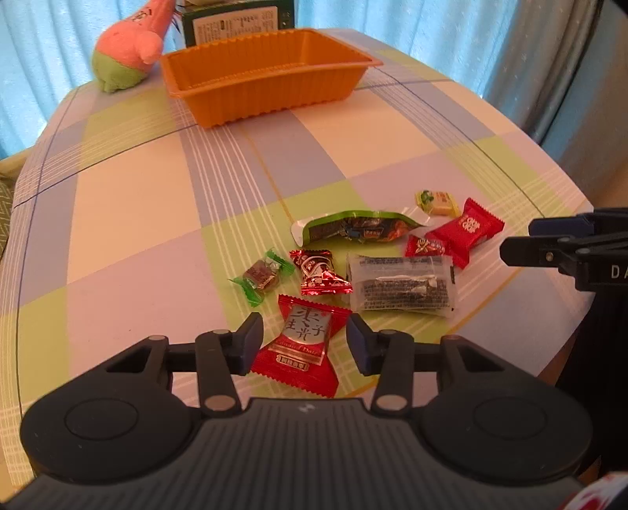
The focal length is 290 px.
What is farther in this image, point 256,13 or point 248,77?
point 256,13

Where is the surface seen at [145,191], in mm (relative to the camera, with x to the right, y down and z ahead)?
(-167, -59, 268)

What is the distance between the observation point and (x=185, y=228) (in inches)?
9.59

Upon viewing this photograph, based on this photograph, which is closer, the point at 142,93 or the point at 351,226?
the point at 351,226

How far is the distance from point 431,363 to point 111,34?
2.106ft

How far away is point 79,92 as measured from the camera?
44.5 centimetres

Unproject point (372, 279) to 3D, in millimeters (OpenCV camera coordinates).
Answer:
(45, 21, 200)

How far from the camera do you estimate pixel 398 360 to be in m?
0.079

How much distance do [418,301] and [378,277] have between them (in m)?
0.034

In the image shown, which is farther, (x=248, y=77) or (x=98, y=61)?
(x=98, y=61)

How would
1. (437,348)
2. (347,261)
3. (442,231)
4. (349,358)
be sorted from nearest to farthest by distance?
(437,348) < (349,358) < (347,261) < (442,231)

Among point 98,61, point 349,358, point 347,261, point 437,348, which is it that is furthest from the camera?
point 98,61

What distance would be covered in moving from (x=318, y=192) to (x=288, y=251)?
7.1cm

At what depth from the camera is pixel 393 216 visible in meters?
0.223

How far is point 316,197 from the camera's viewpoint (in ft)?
0.886

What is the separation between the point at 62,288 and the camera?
20.0cm

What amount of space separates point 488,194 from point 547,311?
149 millimetres

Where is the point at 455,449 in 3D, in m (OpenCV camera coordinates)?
(0.029, 0.039, 0.041)

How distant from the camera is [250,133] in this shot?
1.066 ft

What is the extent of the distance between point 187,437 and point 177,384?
0.148m

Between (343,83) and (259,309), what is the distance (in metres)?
0.300

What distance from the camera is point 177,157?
29.8cm

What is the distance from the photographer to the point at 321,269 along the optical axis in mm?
198
